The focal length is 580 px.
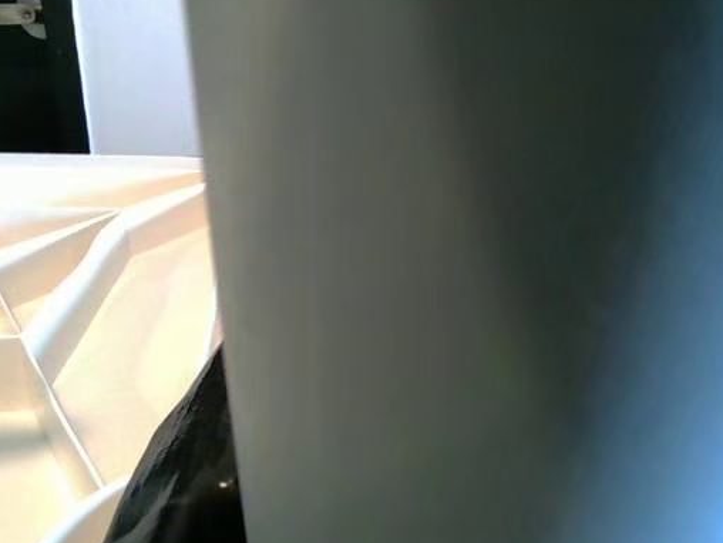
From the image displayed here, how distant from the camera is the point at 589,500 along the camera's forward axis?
5.8 cm

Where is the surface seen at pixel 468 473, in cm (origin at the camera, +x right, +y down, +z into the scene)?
(1.1, 2.0, 5.9)

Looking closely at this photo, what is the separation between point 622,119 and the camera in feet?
0.147

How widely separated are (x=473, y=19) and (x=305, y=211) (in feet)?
0.069

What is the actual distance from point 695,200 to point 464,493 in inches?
1.40

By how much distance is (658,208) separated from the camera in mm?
47

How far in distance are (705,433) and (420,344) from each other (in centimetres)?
2.8

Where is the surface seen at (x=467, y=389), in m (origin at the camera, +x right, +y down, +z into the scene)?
(0.010, 0.011, 0.056)

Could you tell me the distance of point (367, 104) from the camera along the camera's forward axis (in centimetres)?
4.6

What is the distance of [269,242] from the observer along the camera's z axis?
0.183 ft

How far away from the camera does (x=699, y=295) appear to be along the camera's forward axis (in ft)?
0.163

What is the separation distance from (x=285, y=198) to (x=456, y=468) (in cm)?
3.2

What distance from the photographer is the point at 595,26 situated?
0.042m

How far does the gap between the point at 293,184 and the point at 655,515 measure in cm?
4.9

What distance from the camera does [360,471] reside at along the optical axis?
61mm

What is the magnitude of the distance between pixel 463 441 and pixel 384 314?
0.015 metres

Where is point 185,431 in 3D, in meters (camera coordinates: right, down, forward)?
(-0.021, 0.019, 0.068)

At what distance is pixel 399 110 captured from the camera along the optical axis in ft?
0.152
